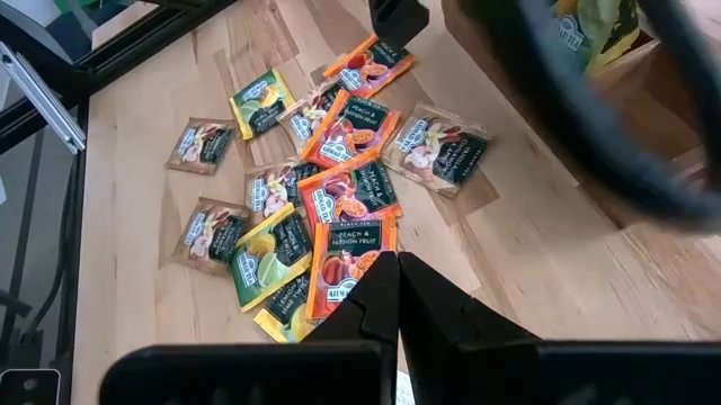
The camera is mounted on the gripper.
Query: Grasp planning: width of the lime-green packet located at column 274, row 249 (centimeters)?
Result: roughly 7.4 centimeters
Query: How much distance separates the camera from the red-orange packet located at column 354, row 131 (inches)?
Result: Approximately 13.0 inches.
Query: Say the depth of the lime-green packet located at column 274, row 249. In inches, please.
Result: 11.9 inches.
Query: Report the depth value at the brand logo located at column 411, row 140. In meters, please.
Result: 0.306 meters.
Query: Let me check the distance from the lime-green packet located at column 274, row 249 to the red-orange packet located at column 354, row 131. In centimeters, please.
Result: Around 12.5 centimeters.
